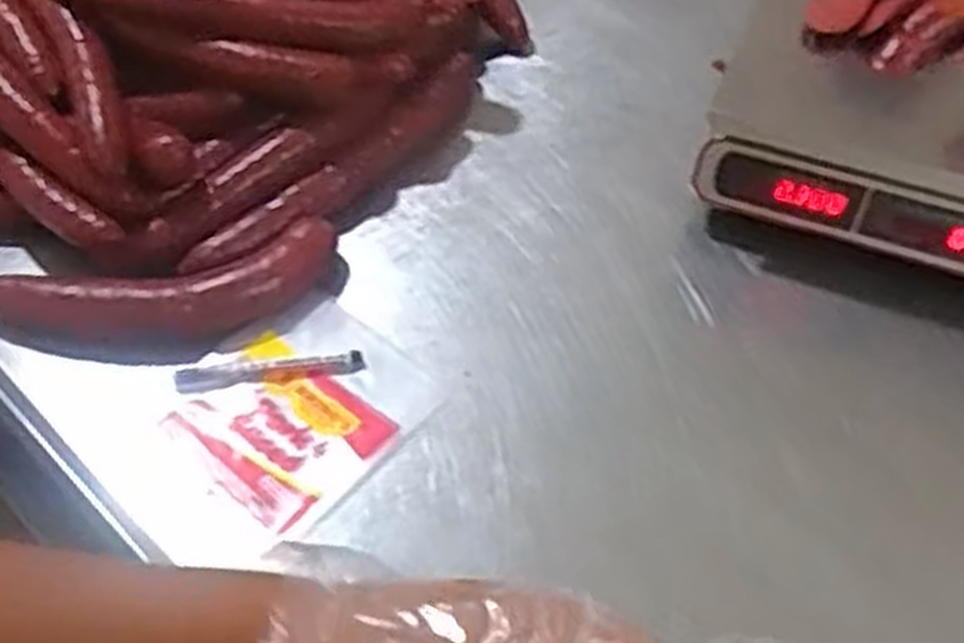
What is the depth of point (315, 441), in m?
0.761
